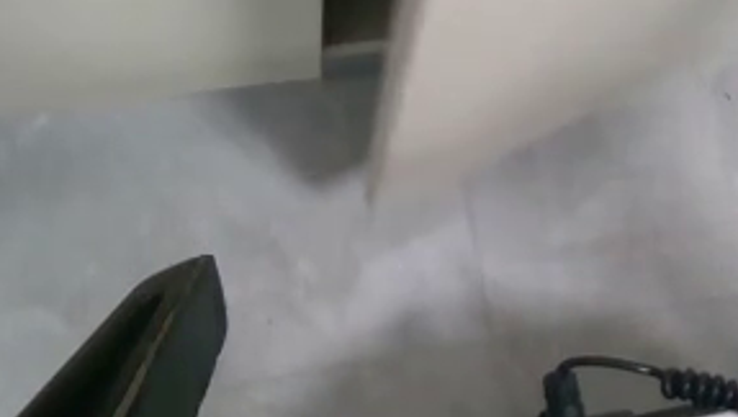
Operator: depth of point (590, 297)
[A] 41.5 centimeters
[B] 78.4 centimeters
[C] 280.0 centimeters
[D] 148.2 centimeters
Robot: [B]
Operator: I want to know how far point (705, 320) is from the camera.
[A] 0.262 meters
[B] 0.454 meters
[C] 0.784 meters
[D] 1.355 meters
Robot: [C]
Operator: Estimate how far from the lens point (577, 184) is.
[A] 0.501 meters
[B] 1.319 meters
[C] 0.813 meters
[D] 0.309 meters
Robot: [C]
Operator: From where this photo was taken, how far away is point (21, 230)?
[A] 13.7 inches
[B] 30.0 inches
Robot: [B]
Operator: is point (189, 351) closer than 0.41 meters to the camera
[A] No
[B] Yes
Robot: [B]
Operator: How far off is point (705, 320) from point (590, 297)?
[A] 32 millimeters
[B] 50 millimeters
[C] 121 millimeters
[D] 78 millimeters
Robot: [C]
